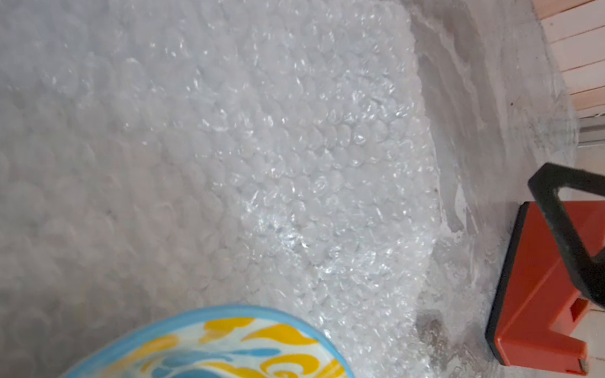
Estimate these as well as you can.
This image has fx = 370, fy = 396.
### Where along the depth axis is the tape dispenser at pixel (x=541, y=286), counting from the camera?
35.8 cm from the camera.

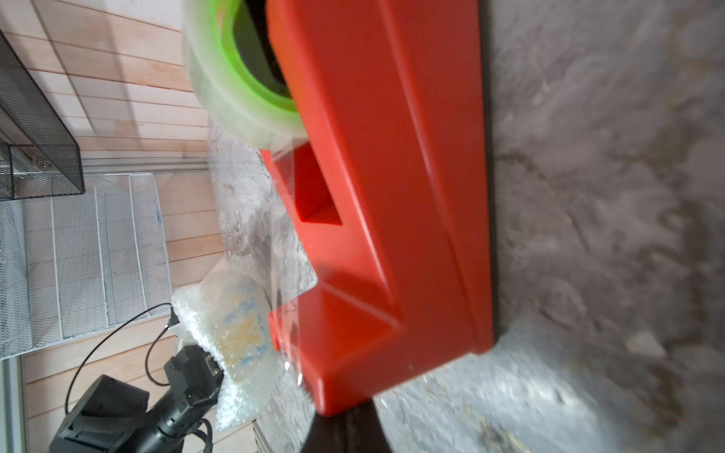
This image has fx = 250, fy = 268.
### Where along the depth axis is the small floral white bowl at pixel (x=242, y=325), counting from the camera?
26.7 cm from the camera.

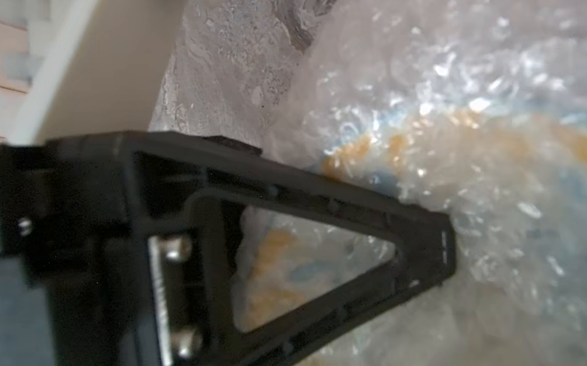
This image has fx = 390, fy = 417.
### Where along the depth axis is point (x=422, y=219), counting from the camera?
9.7 cm from the camera.

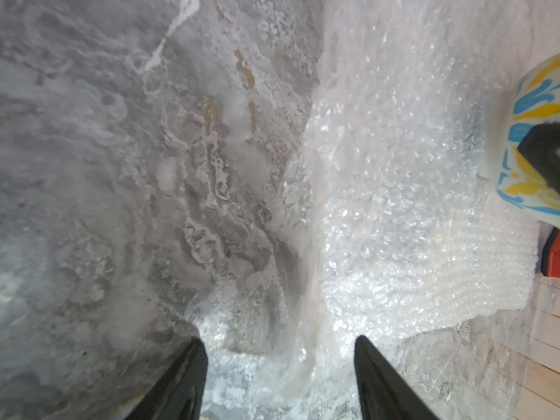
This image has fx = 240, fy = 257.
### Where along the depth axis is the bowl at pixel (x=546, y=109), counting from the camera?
14.3 cm from the camera.

